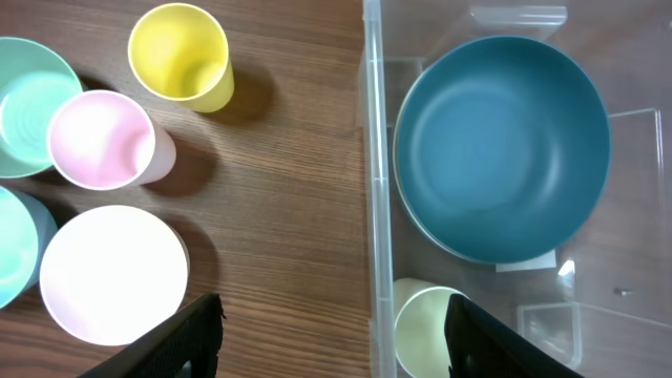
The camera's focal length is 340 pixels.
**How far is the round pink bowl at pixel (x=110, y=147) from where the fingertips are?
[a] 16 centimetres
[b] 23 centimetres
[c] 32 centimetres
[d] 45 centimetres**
c

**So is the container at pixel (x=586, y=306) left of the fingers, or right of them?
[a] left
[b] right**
b

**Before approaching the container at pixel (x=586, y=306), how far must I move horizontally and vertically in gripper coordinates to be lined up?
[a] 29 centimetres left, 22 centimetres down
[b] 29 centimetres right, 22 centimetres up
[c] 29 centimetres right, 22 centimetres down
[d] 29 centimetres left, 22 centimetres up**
c

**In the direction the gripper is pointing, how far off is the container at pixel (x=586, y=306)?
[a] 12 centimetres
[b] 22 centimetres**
b

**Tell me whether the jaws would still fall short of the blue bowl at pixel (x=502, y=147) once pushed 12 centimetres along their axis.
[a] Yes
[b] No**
a

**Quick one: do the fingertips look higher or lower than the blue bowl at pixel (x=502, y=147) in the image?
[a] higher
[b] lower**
b

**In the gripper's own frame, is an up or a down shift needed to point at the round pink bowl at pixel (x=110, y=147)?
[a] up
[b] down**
b

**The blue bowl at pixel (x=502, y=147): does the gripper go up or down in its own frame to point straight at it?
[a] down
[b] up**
a

